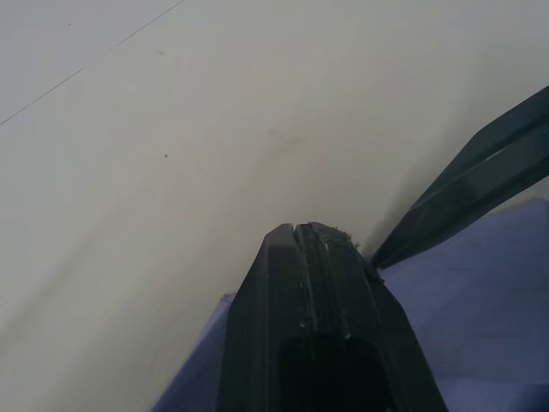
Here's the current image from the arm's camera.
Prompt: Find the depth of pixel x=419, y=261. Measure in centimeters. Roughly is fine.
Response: About 9cm.

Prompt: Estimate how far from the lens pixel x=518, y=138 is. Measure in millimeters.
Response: Around 83mm.

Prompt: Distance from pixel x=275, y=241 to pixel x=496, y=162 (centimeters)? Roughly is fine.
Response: About 6cm apart.

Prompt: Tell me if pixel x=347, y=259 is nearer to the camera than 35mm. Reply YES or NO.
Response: NO.

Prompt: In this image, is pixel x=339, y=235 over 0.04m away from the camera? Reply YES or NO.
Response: YES.

